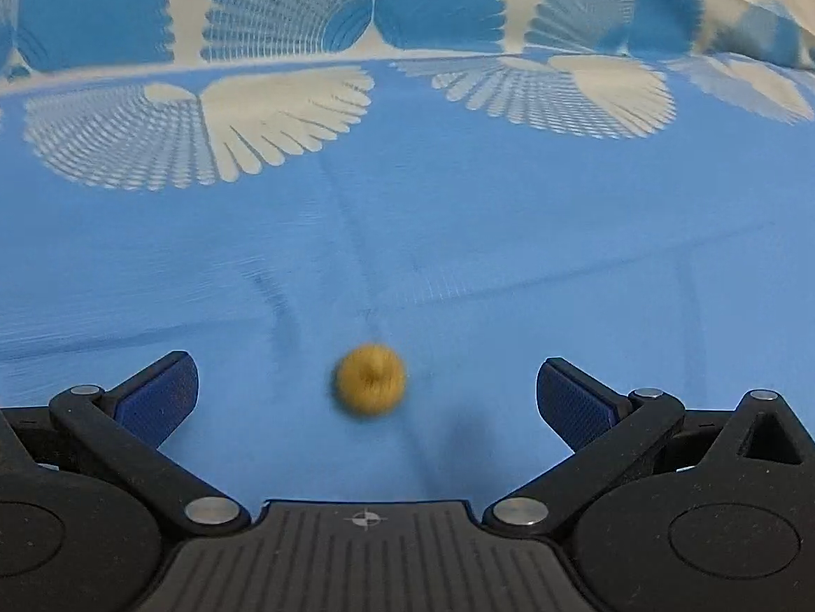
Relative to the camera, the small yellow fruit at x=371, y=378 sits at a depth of 18 cm.
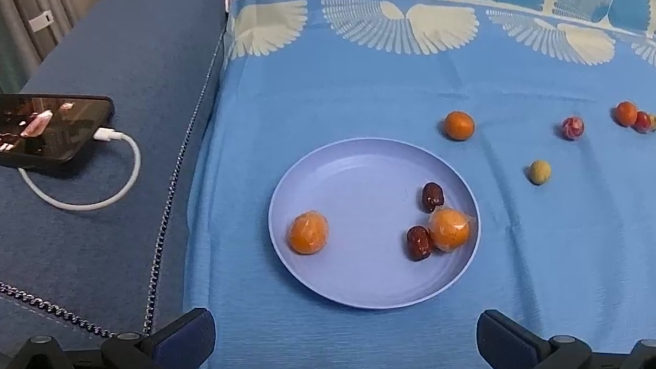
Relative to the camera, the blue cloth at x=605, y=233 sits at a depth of 39 cm.
